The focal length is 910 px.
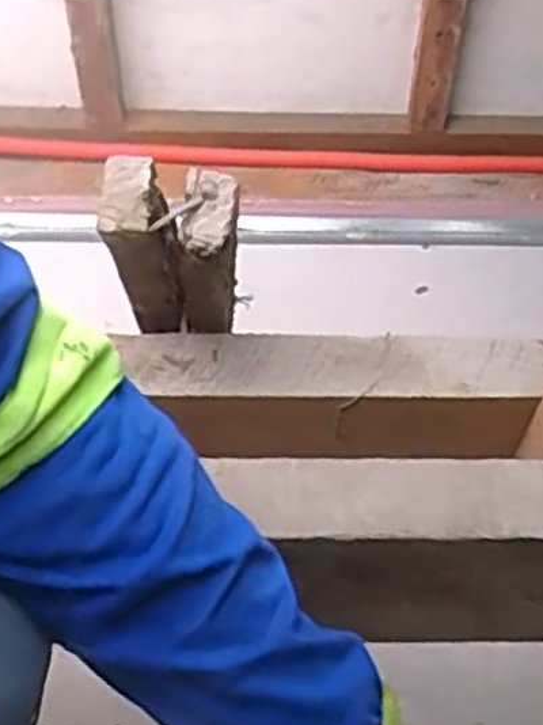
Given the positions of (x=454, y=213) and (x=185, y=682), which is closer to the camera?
(x=185, y=682)

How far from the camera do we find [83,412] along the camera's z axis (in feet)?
1.055

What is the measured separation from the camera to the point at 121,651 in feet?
1.101

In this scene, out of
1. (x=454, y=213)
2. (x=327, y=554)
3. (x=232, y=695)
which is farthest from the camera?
(x=454, y=213)

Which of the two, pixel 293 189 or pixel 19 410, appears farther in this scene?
pixel 293 189

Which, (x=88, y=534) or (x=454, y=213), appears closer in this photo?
(x=88, y=534)

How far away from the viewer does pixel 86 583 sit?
322 millimetres

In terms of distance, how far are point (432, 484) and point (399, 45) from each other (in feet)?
2.749

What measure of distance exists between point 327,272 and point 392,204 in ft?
0.416

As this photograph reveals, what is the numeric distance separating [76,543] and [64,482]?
2.2 centimetres

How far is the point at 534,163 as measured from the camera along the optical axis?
3.902ft

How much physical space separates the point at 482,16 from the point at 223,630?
107.5 centimetres

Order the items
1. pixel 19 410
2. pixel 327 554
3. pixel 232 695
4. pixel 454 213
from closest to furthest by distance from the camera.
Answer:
1. pixel 19 410
2. pixel 232 695
3. pixel 327 554
4. pixel 454 213

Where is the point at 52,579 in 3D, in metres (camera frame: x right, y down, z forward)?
(-0.075, 0.074, 0.324)

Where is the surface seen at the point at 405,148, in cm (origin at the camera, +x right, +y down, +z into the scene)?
(18.2, -29.1, 120.6)

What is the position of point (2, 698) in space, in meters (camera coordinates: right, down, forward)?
(-0.091, 0.114, 0.322)

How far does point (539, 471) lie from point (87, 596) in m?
0.218

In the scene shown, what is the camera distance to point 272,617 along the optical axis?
0.351 m

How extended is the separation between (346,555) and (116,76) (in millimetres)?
909

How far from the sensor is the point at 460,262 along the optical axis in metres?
1.194

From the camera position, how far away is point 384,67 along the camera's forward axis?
1.147 metres

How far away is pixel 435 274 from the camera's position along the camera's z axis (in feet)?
3.915

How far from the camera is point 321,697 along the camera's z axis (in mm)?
351
